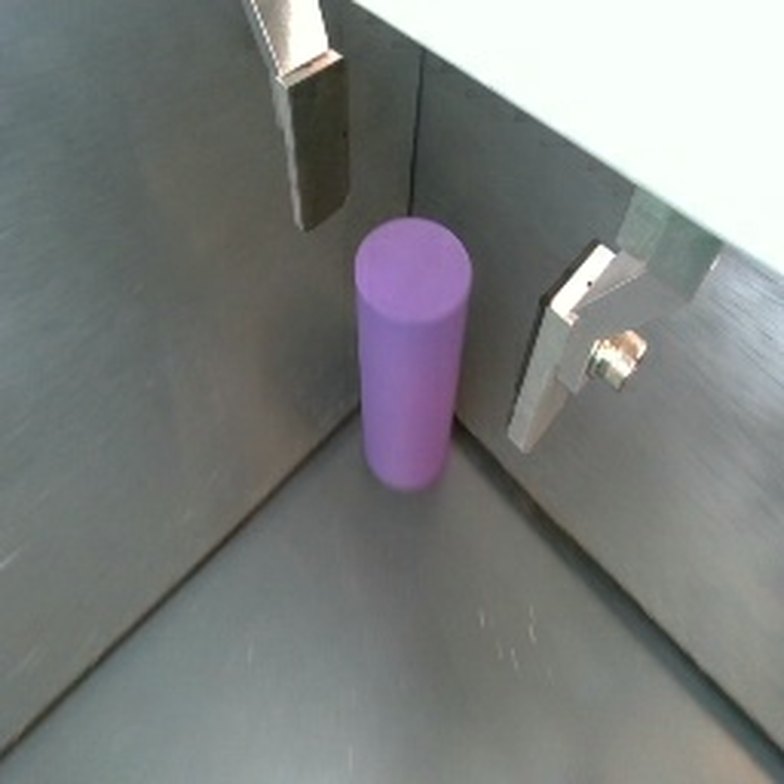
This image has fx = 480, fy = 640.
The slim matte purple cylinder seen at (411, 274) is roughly 4.5 cm across.
